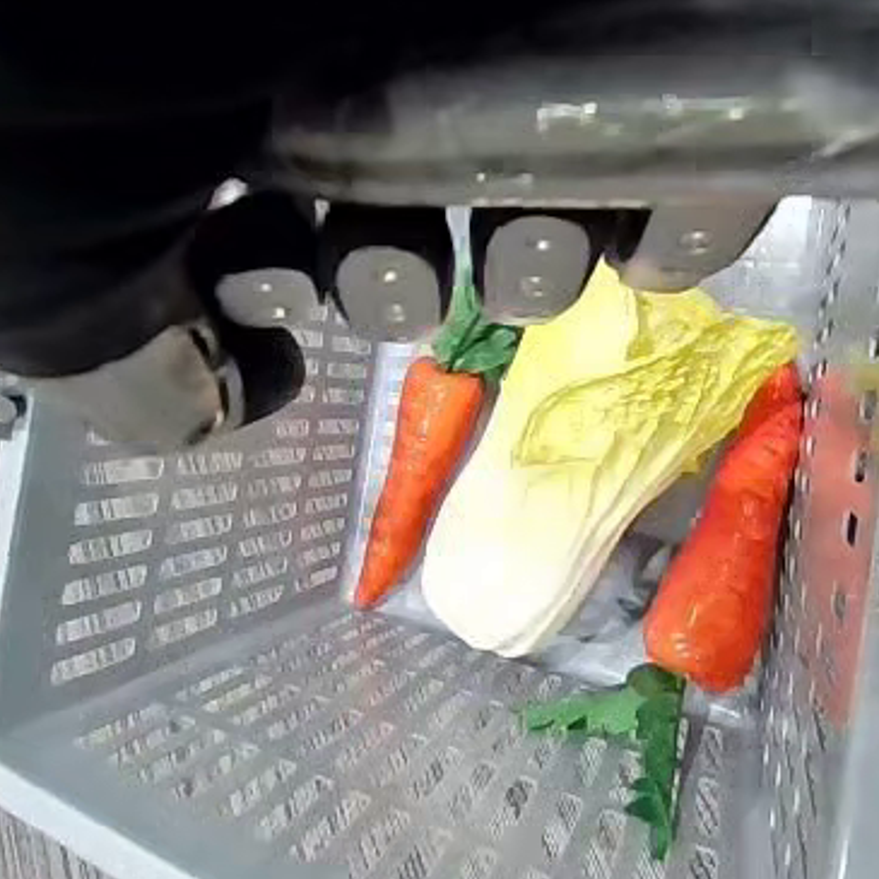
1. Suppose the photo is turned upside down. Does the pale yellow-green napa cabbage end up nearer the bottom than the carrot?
yes
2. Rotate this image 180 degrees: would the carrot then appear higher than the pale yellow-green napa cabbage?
yes
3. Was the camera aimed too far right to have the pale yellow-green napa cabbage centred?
no
